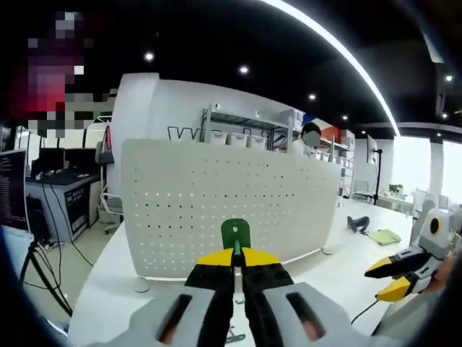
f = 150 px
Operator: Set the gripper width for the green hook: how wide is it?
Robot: ~0.022 m
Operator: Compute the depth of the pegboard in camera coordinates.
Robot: ~0.351 m
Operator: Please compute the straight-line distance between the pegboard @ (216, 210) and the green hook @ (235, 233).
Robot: ~0.237 m
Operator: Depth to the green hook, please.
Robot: ~0.119 m
